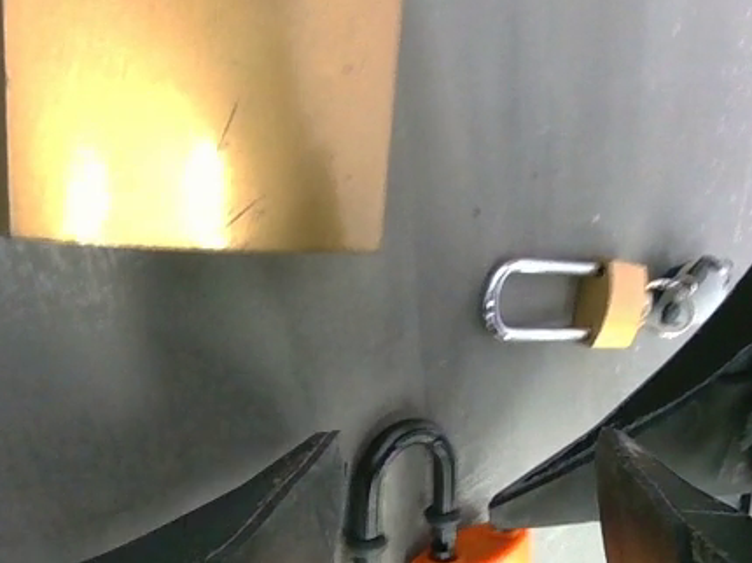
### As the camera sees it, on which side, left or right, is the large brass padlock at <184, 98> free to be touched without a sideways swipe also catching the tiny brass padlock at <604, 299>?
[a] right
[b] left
b

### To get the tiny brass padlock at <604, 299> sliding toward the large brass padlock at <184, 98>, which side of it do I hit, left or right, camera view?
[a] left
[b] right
b

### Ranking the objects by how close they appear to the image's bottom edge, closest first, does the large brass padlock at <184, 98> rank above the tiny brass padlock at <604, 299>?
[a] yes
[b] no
b

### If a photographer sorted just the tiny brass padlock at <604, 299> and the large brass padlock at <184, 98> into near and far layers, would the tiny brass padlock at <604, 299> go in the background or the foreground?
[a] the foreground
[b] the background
b

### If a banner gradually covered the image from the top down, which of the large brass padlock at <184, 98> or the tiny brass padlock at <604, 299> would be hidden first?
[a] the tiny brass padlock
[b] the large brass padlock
b

